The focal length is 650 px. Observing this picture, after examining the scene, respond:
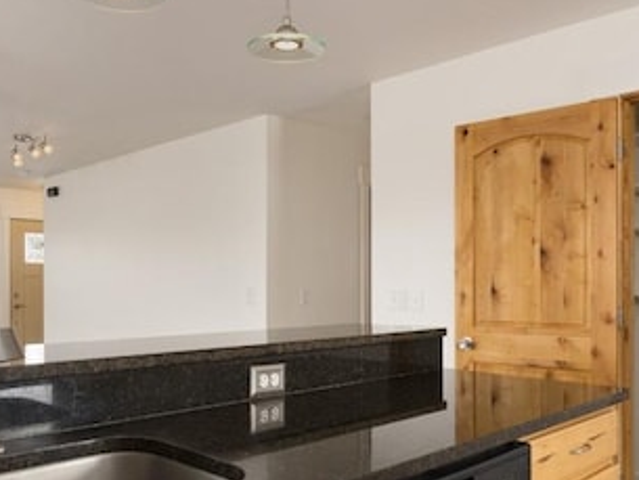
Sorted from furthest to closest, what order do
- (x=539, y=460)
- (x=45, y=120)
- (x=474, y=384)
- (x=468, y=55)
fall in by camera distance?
(x=45, y=120), (x=468, y=55), (x=474, y=384), (x=539, y=460)

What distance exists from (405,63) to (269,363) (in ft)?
7.95

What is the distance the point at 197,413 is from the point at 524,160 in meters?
2.35

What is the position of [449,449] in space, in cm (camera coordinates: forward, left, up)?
(127, -25, -41)

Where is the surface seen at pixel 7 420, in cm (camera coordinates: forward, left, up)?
(123, 64, -37)

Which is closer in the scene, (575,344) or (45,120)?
(575,344)

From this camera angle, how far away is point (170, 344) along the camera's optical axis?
1.71 m

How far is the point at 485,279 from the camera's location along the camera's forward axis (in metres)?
3.45

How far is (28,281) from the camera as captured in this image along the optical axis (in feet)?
26.2

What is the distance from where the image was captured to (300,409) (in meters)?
1.61

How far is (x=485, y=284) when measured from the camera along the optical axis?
11.3 feet

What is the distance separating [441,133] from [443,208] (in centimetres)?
41

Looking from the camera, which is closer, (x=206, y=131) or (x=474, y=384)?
(x=474, y=384)

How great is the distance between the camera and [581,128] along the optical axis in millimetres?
3148

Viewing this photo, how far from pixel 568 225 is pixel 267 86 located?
6.38 ft

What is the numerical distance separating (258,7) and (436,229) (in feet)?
5.00

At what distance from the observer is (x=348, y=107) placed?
4.60 meters

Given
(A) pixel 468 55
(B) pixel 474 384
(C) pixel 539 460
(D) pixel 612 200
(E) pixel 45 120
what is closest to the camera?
(C) pixel 539 460

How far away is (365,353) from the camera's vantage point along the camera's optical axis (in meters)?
2.06

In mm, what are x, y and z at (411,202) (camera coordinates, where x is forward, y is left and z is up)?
(3804, -505, 202)

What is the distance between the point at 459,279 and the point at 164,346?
2198 mm

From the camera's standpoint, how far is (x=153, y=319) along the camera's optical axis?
5536 mm

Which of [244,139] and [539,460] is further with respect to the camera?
[244,139]
